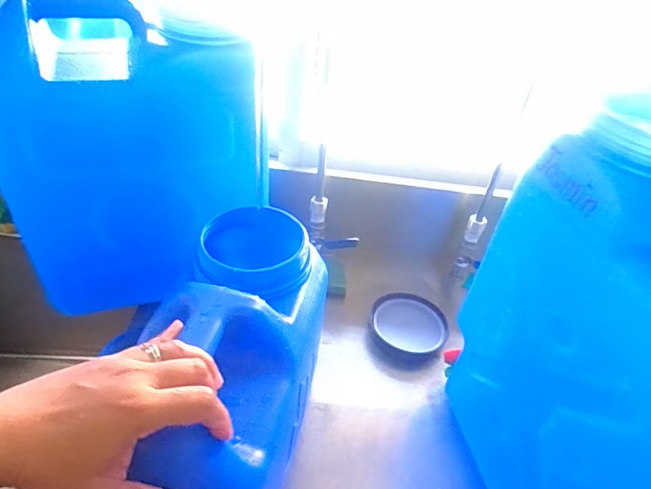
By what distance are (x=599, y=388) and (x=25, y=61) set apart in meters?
0.61

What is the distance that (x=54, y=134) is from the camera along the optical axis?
1.638ft

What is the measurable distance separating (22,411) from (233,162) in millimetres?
379

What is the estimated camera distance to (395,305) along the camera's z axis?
740 mm

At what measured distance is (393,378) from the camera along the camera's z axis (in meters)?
0.67

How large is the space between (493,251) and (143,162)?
426 mm

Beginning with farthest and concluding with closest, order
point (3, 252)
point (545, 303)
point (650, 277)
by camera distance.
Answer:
point (3, 252), point (545, 303), point (650, 277)

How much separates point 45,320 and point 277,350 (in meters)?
1.03

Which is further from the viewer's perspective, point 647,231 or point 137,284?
point 137,284

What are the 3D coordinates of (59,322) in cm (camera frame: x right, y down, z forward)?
(-70.8, 20.9, 119.6)

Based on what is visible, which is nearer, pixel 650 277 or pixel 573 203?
pixel 650 277

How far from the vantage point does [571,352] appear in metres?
0.37

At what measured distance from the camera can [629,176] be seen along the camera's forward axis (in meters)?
0.35

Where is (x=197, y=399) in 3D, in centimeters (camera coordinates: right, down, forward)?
(-8.2, 9.9, 28.9)

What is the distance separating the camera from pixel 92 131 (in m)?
0.51

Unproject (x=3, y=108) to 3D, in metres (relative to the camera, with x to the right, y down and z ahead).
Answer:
(-0.333, -0.140, 0.464)

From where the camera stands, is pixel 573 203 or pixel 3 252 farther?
pixel 3 252

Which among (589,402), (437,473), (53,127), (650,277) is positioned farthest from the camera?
(437,473)

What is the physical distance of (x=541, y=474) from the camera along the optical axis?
0.41m

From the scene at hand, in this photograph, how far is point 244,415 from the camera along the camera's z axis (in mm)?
376

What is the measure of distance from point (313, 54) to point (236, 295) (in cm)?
49.9

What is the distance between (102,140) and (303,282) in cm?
29.0

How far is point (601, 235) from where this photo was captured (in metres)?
0.35
